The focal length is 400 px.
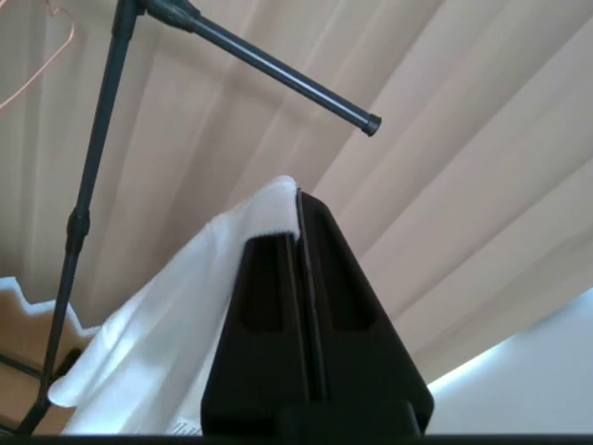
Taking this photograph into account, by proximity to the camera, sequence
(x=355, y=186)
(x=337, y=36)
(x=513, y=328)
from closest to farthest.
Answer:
(x=337, y=36)
(x=355, y=186)
(x=513, y=328)

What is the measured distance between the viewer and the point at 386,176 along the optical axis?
0.814 meters

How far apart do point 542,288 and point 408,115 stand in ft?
1.762

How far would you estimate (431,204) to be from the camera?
837mm

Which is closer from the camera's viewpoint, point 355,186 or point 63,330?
point 355,186

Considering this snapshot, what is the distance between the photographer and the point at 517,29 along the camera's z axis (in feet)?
2.026

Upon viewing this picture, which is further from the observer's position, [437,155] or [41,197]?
[41,197]

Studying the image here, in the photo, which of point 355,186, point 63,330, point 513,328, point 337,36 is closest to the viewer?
point 337,36

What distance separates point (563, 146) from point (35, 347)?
4.885ft

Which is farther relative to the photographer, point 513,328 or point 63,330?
point 63,330

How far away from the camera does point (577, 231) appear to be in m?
0.839

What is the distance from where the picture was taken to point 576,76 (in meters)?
0.648

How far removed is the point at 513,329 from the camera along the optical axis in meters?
1.042

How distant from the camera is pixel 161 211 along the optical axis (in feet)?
3.363

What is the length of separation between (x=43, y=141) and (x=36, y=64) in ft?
0.597

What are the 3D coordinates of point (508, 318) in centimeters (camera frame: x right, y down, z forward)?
(50.9, 23.2, 101.8)

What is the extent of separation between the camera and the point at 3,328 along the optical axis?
3.963 ft

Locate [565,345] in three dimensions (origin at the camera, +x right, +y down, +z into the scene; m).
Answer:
(0.596, 0.274, 0.948)

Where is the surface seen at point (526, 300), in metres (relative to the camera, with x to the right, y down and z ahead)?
(0.529, 0.181, 0.975)

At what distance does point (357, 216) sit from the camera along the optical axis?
0.891 metres

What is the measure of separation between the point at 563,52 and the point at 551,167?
204 mm

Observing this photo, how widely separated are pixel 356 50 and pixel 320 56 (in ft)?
0.195

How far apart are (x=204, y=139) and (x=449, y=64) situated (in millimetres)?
482
